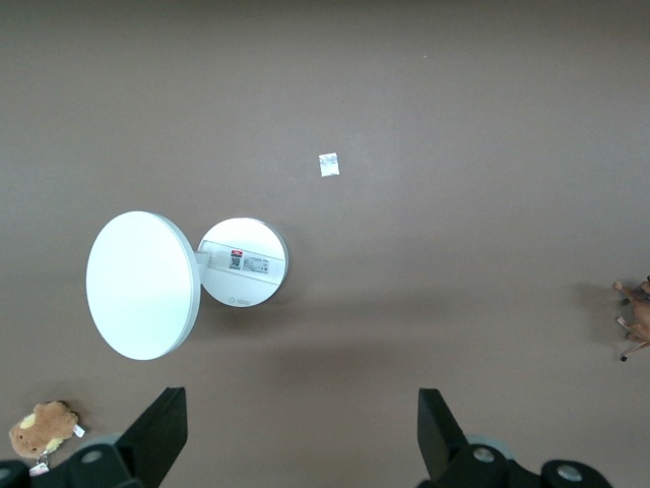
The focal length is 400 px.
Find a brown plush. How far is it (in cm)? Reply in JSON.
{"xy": [44, 430], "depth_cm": 54.0}
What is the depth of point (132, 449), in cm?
11.3
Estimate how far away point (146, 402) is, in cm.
56.8
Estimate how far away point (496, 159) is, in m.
0.538
